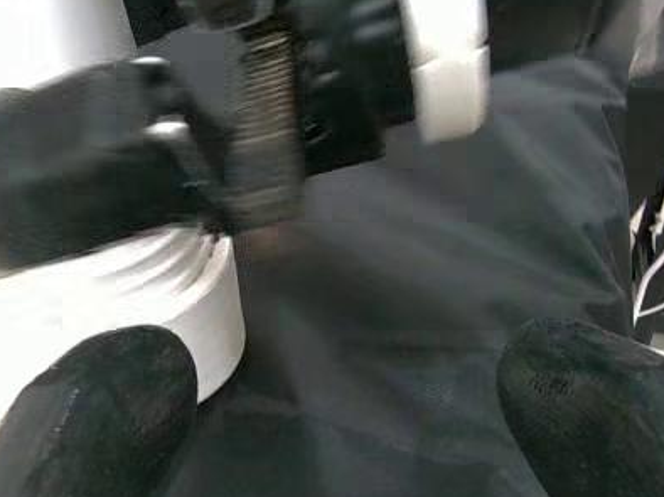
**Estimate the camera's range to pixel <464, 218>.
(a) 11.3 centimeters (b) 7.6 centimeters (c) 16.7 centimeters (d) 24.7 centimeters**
(d) 24.7 centimeters

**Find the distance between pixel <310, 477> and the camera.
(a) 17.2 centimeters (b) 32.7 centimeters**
(a) 17.2 centimeters

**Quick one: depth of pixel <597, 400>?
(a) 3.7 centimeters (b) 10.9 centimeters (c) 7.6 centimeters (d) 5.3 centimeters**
(c) 7.6 centimeters

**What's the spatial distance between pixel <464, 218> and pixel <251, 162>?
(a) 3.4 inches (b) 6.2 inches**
(b) 6.2 inches

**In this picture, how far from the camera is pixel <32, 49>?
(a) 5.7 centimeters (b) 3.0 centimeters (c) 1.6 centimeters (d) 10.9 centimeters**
(d) 10.9 centimeters

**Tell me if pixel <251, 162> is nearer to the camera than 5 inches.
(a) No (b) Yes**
(b) Yes

